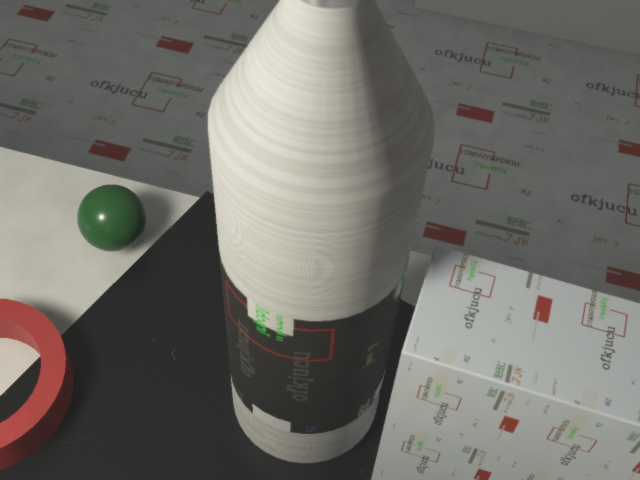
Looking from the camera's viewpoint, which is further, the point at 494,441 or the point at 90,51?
the point at 90,51

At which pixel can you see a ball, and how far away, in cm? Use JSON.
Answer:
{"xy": [111, 217], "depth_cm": 53.6}

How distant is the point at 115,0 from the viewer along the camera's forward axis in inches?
78.69

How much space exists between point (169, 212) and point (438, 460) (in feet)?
0.908

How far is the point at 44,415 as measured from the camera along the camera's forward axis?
1.531 feet

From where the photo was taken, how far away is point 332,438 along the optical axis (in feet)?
1.506

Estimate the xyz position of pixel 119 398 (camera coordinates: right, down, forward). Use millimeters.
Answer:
(-120, 95, 500)

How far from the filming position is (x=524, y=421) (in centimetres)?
35.5

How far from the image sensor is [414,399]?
1.218ft

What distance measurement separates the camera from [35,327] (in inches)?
19.68

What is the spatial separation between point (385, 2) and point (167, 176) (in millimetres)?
749

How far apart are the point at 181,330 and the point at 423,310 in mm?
220

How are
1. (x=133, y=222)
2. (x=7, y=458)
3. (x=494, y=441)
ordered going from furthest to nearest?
(x=133, y=222) > (x=7, y=458) > (x=494, y=441)

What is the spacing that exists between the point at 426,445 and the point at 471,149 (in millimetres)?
1401

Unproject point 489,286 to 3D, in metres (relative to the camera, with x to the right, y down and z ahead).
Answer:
(0.075, 0.020, 0.366)

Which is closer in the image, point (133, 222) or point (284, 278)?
point (284, 278)

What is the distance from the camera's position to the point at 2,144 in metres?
1.701

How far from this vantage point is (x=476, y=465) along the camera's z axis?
40.1 centimetres
